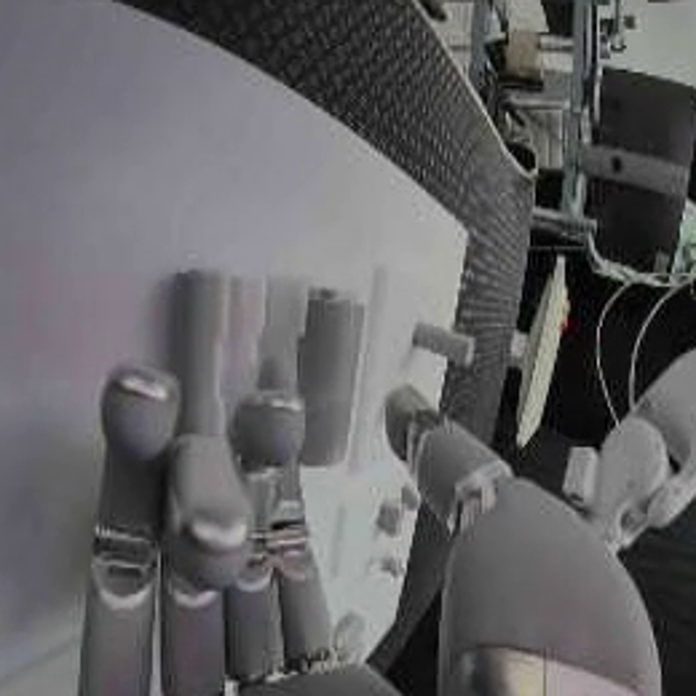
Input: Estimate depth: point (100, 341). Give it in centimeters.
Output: 9.5
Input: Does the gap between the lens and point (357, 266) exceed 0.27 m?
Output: No.
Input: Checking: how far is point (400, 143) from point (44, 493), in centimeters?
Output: 23.2
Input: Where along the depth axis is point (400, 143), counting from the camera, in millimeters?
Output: 221
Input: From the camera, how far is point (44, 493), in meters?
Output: 0.082
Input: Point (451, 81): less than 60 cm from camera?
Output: Yes.
